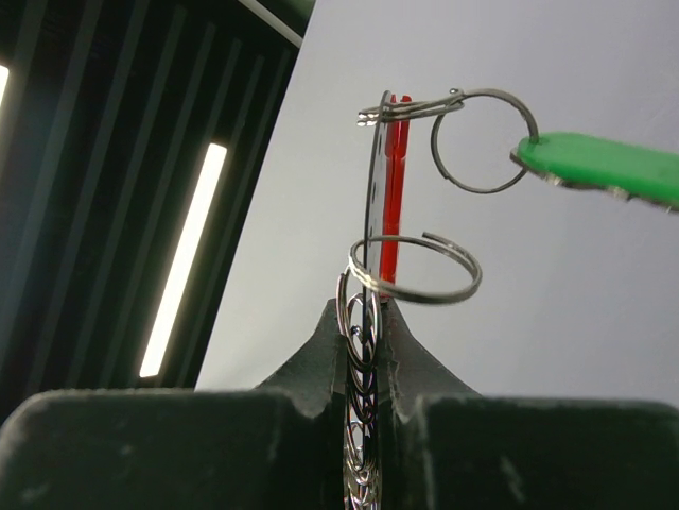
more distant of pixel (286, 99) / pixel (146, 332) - Pixel (146, 332).
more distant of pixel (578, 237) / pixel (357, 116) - Pixel (357, 116).
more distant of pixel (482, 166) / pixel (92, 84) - Pixel (92, 84).
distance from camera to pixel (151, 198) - 81 in.
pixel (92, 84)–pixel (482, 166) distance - 66 in.
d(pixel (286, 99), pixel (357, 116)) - 6 in.
